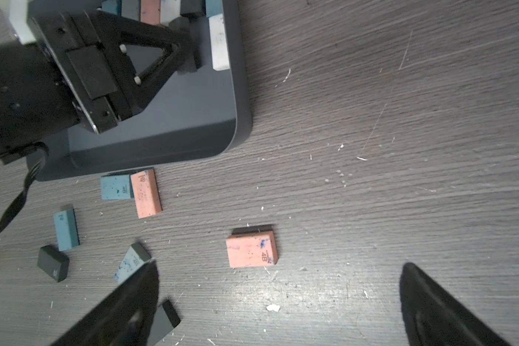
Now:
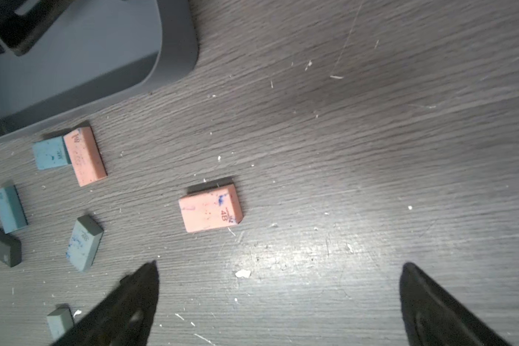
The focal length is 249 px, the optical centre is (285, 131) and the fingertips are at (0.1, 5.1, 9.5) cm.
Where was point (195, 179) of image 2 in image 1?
[240, 223]
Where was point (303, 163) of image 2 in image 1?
[331, 220]
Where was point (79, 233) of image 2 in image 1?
[131, 258]
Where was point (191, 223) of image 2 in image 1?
[234, 260]
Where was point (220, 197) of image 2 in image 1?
[262, 241]
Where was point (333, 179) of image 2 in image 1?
[355, 236]
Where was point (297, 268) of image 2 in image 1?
[320, 307]
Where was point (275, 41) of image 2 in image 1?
[316, 126]
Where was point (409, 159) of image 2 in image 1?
[415, 228]
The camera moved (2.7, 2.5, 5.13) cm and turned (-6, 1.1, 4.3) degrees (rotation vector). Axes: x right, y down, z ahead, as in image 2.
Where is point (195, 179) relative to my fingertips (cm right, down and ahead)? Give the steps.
Match in image 1: (240, 223)
Lens distortion: small
Corrected for the turn = (240, 223) rotated by (6, -1.1, -4.3) degrees = (242, 198)
Disparity in x = 242 - 195 = 47 px
Pixels from centre = 242 - 285 = -43 px
Depth = (focal length * move right - pixels from centre * move ahead) / disparity = (249 * 2.7 - (-43) * 5.13) / 47 = (672.3 - (-220.59)) / 47 = 892.89 / 47 = 19.0 cm
Right of the camera ~ -6.9 cm
Down from the camera ~ 3.4 cm
Offset = (right, down, depth) - fingertips = (-6.9, 3.4, 19.0) - (0.1, 5.1, 9.5) = (-7.0, -1.7, 9.5) cm
Between the fingers? no
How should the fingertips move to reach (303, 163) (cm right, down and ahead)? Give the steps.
Match in image 1: (331, 220)
Lens distortion: small
Corrected for the turn = (331, 220) rotated by (6, -1.1, -4.3) degrees = (330, 188)
Disparity in x = 330 - 303 = 27 px
Pixels from centre = 330 - 285 = 45 px
Depth = (focal length * move right - pixels from centre * move ahead) / disparity = (249 * 2.7 - 45 * 5.13) / 27 = (672.3 - 230.85) / 27 = 441.45 / 27 = 16.3 cm
Right of the camera ~ 1.2 cm
Down from the camera ~ 1.9 cm
Offset = (right, down, depth) - fingertips = (1.2, 1.9, 16.3) - (0.1, 5.1, 9.5) = (1.1, -3.2, 6.8) cm
Between the fingers? no
